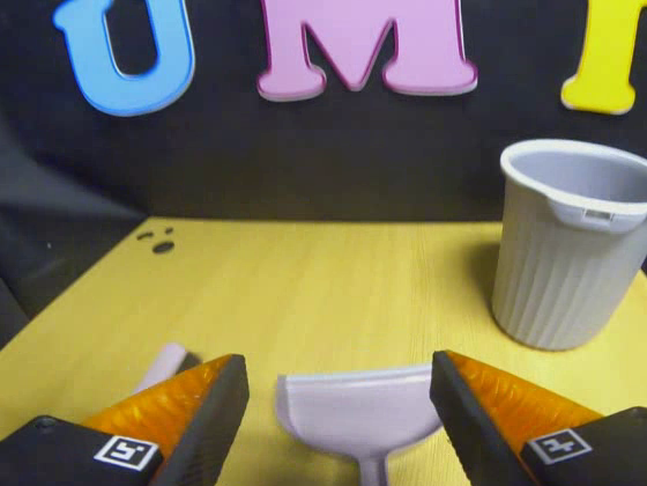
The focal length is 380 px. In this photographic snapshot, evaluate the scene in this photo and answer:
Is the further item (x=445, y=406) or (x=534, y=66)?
(x=534, y=66)

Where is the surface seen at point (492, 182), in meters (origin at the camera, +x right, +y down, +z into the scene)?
(0.290, -0.112, 0.578)

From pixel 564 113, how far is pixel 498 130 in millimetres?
120

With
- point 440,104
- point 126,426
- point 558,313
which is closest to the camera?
point 126,426

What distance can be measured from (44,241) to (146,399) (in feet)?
2.879

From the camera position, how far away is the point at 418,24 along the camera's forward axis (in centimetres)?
41.4

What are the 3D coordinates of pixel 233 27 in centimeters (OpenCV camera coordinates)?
(-13.5, -35.1, 44.2)

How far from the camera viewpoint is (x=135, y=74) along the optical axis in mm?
505

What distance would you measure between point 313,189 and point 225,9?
0.369m

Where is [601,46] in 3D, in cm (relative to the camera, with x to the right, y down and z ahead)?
(42.6, -32.3, 36.6)

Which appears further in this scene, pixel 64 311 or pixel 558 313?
pixel 64 311

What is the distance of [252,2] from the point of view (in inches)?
16.26

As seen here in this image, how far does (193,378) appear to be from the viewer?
0.119 meters

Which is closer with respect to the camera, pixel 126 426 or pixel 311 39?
pixel 126 426

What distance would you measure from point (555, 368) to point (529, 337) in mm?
63

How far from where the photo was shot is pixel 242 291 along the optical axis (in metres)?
0.600

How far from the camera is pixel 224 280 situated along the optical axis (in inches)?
24.54

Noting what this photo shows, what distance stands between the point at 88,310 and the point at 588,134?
92.5 centimetres

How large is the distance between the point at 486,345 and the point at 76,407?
559 millimetres

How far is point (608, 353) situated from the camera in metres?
0.369

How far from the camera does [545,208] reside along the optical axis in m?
0.297

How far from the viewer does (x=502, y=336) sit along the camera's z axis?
17.76 inches

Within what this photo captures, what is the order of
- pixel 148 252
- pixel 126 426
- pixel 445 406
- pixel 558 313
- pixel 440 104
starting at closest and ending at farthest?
pixel 126 426, pixel 445 406, pixel 558 313, pixel 440 104, pixel 148 252
